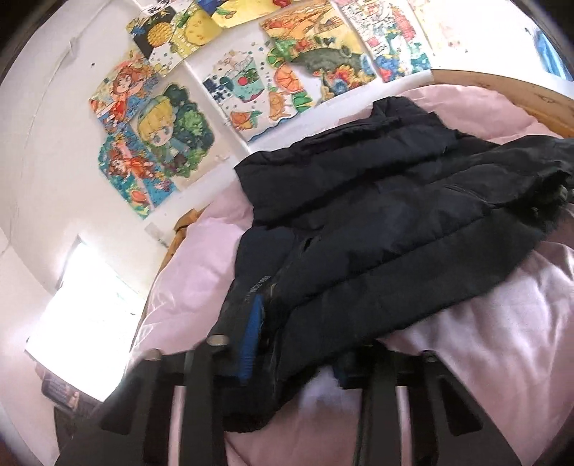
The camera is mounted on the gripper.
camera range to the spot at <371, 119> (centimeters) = 42.0
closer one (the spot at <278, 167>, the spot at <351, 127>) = spot at <351, 127>
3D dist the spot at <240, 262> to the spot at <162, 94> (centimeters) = 64.3
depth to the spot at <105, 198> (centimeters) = 68.9
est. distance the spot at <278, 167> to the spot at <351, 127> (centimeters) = 17.9
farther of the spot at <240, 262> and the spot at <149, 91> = spot at <149, 91>
